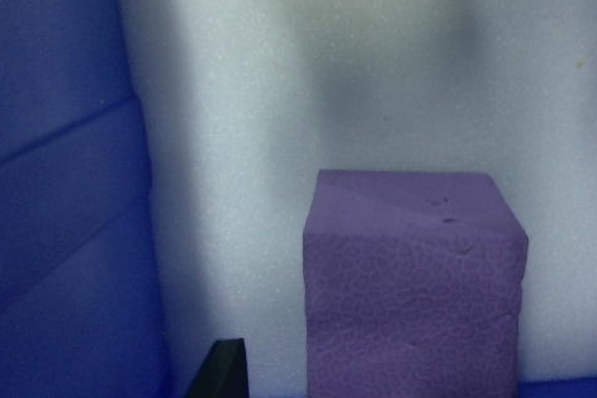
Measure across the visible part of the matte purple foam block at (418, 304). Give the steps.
True size: about 5.6 cm
Edges: (305, 303), (519, 305)
Apparent size = sqrt((519 - 305)^2 + (305 - 303)^2) = 214 px
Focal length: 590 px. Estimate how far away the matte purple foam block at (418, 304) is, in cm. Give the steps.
Distance from the camera = focal length * true size / apparent size = 590 * 5.6 / 214 = 15.4 cm
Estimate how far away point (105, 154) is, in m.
0.175
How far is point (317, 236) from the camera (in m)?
0.149
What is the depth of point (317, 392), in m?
0.158
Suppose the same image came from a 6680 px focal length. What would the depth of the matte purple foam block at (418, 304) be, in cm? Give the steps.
Distance from the camera = focal length * true size / apparent size = 6680 * 5.6 / 214 = 174.8 cm
